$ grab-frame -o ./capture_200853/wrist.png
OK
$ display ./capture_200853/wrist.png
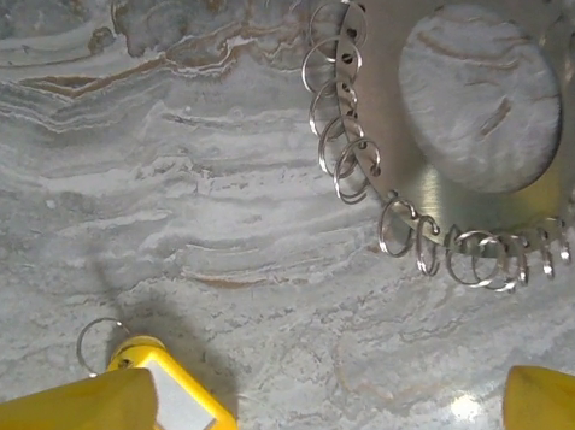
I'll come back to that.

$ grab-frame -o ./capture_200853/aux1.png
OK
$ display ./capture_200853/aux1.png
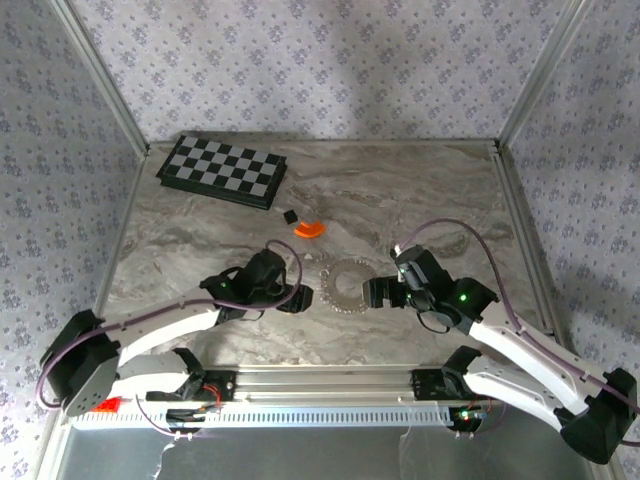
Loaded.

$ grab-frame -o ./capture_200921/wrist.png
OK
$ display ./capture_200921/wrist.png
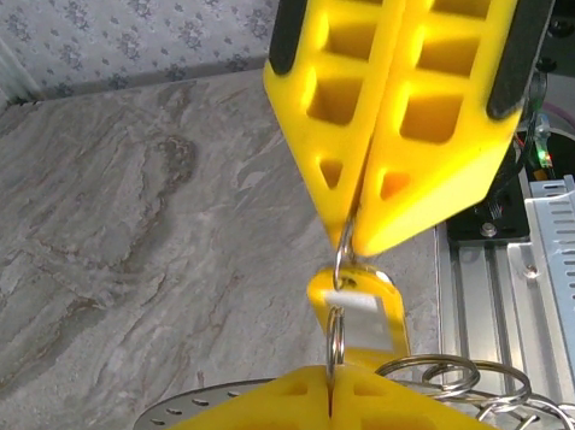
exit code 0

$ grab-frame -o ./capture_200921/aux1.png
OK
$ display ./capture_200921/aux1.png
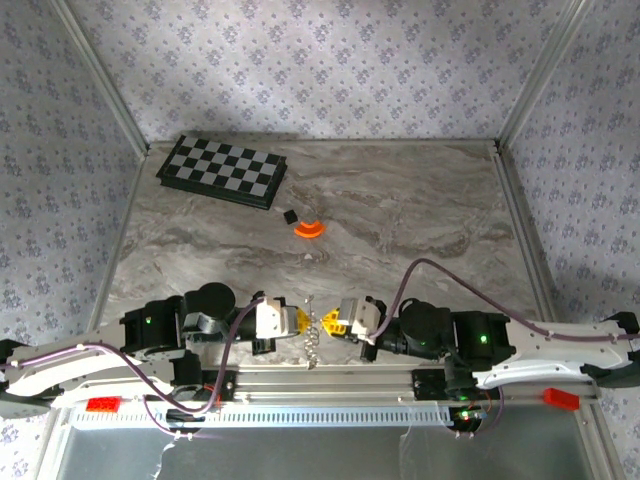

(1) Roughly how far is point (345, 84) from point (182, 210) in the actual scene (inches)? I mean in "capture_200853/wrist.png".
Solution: The distance is about 3.1 inches.
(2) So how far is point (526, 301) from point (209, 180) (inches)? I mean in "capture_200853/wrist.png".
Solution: It's about 5.5 inches.
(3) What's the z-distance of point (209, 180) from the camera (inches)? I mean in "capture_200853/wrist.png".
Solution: It's 6.5 inches away.
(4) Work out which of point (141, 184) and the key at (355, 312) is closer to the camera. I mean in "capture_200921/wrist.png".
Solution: The key at (355, 312) is closest.
